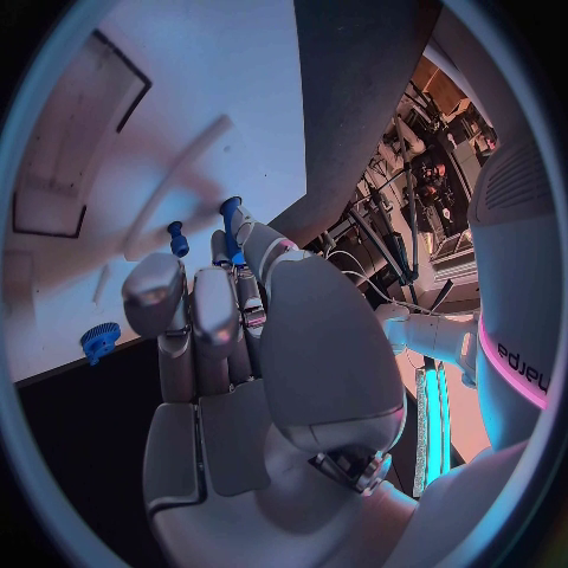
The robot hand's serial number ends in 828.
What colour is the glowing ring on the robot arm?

Pink

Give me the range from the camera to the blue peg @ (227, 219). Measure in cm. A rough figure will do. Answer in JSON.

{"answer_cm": 12}

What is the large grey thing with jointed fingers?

It is a robotic hand.

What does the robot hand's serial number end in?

828

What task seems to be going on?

The robot seems to be picking up or placing small plastic parts on a table.

